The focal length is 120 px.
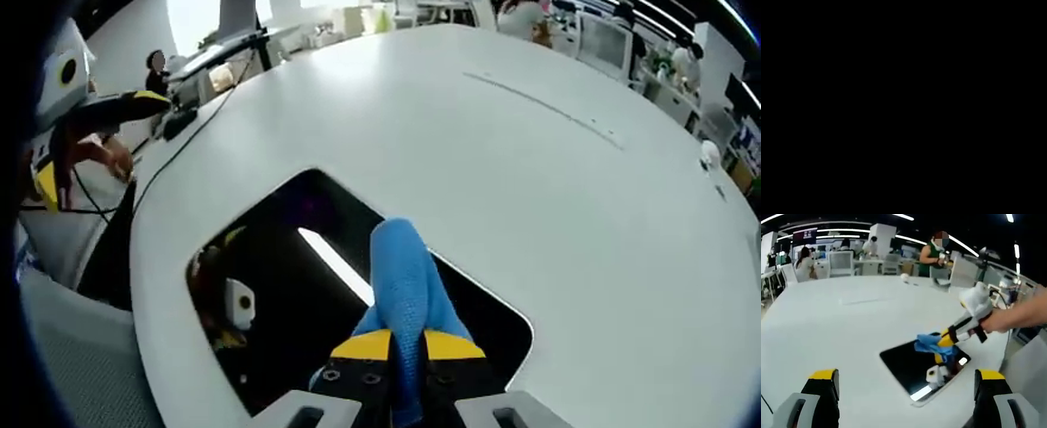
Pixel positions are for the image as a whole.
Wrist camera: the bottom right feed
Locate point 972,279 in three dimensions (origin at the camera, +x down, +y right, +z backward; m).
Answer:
(-0.601, 1.005, -1.469)

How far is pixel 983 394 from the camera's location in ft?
0.201

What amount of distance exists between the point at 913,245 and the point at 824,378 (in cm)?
633.2

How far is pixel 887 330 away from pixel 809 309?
37.6cm

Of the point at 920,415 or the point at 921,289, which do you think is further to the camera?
the point at 921,289

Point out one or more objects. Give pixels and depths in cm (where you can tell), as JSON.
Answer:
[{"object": "dark rectangular mirror", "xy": [911, 363]}, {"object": "white round table", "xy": [840, 321], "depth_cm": 38.9}, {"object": "blue cleaning cloth", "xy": [928, 343], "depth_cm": 33.4}]

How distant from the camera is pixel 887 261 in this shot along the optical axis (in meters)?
2.825

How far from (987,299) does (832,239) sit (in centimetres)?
672.2

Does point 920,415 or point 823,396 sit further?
point 920,415

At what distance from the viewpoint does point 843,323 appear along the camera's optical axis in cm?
37.8

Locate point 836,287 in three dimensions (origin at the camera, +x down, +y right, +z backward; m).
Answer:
(-0.227, -0.459, -0.699)

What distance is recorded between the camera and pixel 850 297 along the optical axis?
0.575 meters

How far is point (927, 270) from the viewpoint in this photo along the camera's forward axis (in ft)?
5.404

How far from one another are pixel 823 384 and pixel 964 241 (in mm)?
6361

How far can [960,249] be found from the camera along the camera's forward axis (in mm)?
4762

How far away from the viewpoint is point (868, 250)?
300.9cm

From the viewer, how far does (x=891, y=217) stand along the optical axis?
12.556 feet

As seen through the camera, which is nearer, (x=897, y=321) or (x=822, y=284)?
(x=897, y=321)
